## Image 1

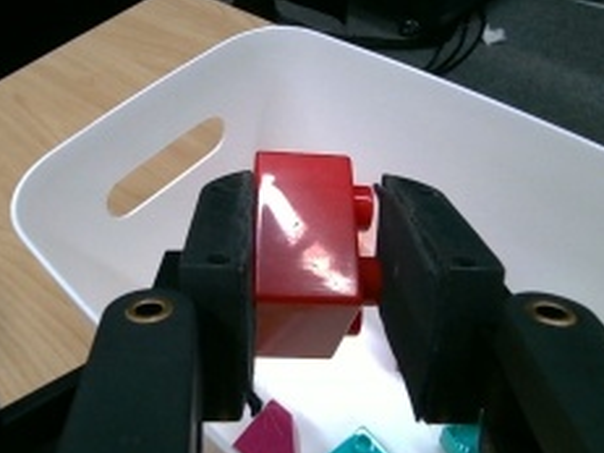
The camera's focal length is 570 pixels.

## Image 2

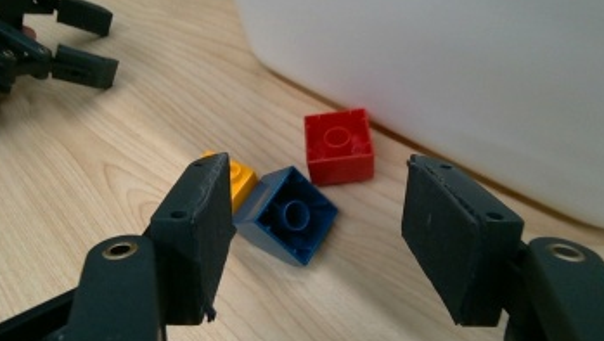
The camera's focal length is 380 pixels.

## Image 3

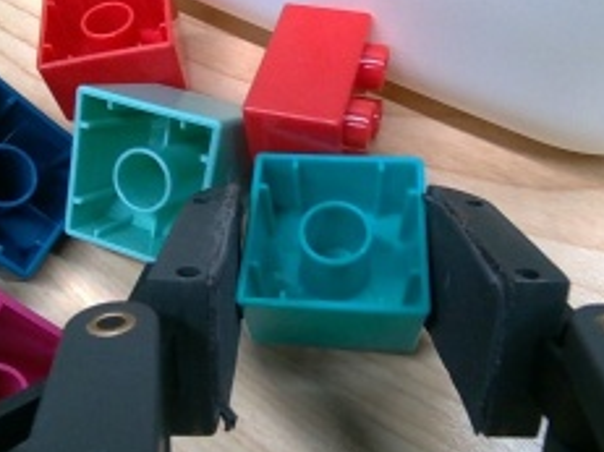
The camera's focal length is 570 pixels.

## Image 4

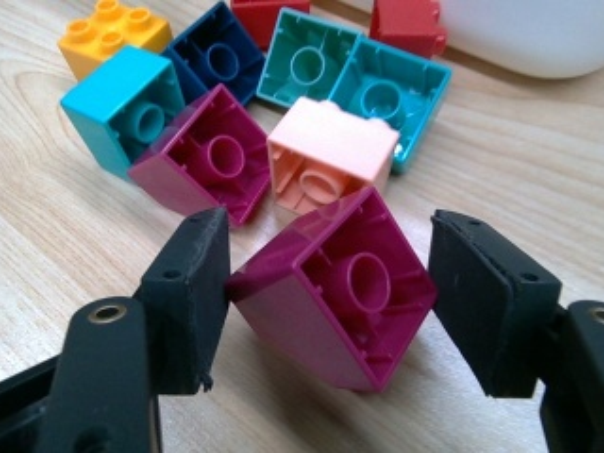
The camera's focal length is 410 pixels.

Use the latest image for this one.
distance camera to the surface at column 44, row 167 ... 15 centimetres.
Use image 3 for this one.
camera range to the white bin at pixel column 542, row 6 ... 10 centimetres.
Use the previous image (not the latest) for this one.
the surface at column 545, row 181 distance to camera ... 13 centimetres.
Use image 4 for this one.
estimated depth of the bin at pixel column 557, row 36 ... 14 centimetres.
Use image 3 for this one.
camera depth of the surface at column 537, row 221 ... 12 centimetres.
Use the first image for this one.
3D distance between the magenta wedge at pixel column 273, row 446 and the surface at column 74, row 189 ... 15 centimetres.
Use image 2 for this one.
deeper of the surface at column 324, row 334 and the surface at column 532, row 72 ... The surface at column 324, row 334.
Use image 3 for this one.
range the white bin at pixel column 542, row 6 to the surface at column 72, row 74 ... 10 centimetres.
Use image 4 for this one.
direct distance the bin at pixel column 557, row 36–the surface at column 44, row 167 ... 19 centimetres.
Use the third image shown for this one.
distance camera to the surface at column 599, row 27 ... 10 centimetres.
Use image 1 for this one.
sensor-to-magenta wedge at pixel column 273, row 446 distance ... 27 centimetres.
